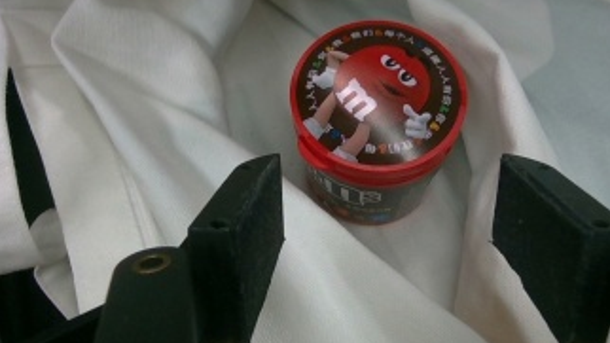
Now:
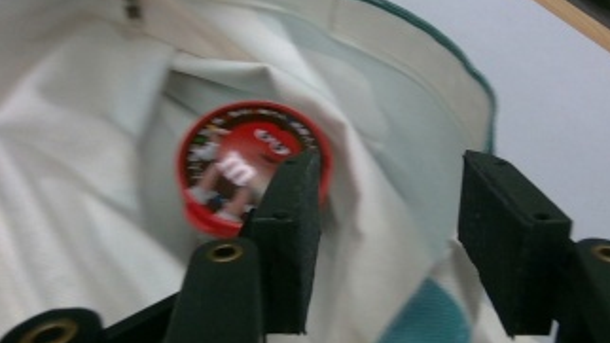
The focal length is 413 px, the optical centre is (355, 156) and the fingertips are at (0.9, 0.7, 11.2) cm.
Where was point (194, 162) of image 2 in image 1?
[309, 89]
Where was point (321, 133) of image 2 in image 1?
[456, 64]
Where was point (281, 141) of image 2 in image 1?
[408, 70]
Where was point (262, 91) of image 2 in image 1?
[392, 9]
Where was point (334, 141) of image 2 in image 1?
[472, 74]
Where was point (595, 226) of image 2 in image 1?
out of view
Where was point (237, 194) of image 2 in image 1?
[355, 130]
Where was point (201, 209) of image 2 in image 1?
[314, 143]
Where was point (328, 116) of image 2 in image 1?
[475, 45]
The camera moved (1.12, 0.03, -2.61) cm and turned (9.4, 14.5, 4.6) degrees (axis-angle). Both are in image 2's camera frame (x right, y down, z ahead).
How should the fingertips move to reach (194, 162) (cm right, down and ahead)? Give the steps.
In image 1: (309, 89)
Lens distortion: small
With the camera's turn undone = (309, 89) rotated by (-9.4, -14.5, -4.6) degrees = (196, 164)
Disparity in x = 196 - 194 = 2 px, too small to triangulate
Depth by eye ~ 16.6 cm
Right of the camera = (x - centre x) * depth / focal length = (194 - 355) * 16.6 / 413 = -6.5 cm
Down from the camera = (y - centre y) * depth / focal length = (162 - 156) * 16.6 / 413 = 0.2 cm
Offset = (right, down, depth) - fingertips = (-6.5, 0.2, 16.6) - (0.9, 0.7, 11.2) = (-7.4, -0.5, 5.4) cm
Would closing now pinch that exact spot? no
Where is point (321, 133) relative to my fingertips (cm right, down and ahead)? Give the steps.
In image 1: (456, 64)
Lens distortion: small
With the camera's turn undone = (456, 64) rotated by (-9.4, -14.5, -4.6) degrees = (344, 132)
Disparity in x = 344 - 321 = 23 px
Pixels from centre = 344 - 355 = -11 px
Depth = (focal length * move right - pixels from centre * move ahead) / disparity = (413 * 1.12 - (-11) * (-2.61)) / 23 = (462.56 - 28.71) / 23 = 433.85 / 23 = 18.9 cm
Right of the camera = (x - centre x) * depth / focal length = (321 - 355) * 18.9 / 413 = -1.6 cm
Down from the camera = (y - centre y) * depth / focal length = (133 - 156) * 18.9 / 413 = -1.1 cm
Offset = (right, down, depth) - fingertips = (-1.6, -1.1, 18.9) - (0.9, 0.7, 11.2) = (-2.5, -1.8, 7.7) cm
Would closing now pinch that exact spot? no
